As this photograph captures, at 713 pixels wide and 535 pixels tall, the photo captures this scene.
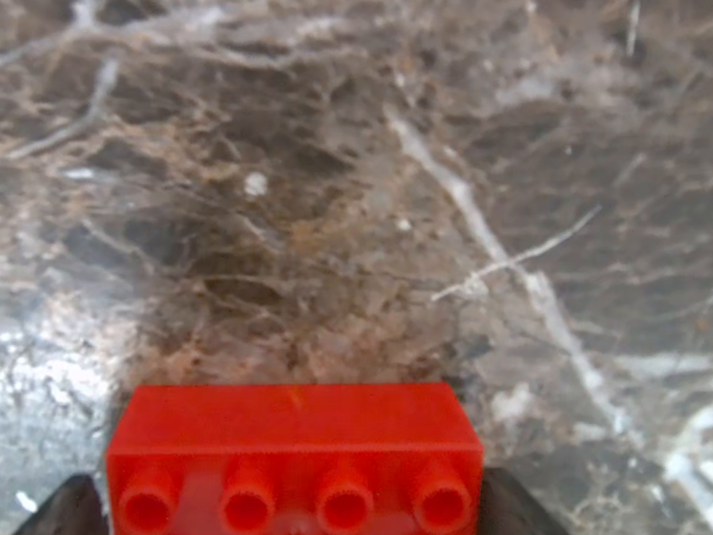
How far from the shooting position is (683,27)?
0.09 meters

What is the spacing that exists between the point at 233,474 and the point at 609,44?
3.74 inches

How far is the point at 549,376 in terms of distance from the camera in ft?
0.36

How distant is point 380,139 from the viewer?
90 millimetres

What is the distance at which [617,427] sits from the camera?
117 millimetres

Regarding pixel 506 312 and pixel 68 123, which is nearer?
pixel 68 123

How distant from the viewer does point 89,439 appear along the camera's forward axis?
99 millimetres

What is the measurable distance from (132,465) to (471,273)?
0.07 metres

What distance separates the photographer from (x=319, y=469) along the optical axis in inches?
3.38

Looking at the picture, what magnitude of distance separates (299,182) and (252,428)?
0.138 ft

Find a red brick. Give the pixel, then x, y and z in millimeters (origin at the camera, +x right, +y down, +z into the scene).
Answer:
(293, 504), at (-11, 37, 87)

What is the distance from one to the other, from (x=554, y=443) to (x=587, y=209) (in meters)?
0.05

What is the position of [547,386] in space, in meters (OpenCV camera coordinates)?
(0.038, 0.022, 0.111)

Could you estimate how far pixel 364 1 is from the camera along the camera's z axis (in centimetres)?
8.2

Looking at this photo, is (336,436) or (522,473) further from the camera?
(522,473)

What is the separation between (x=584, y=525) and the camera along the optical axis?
0.12 m

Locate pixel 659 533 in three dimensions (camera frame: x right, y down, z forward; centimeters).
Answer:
(6.7, 5.5, 12.8)
